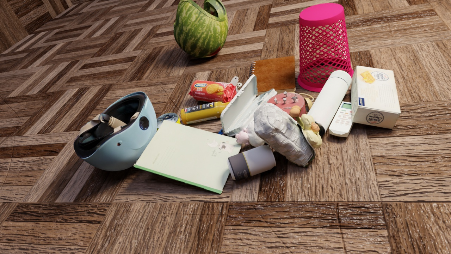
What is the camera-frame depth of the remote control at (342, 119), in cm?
88.2
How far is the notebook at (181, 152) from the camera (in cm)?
89.0
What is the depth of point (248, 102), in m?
0.928
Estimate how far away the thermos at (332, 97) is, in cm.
91.7
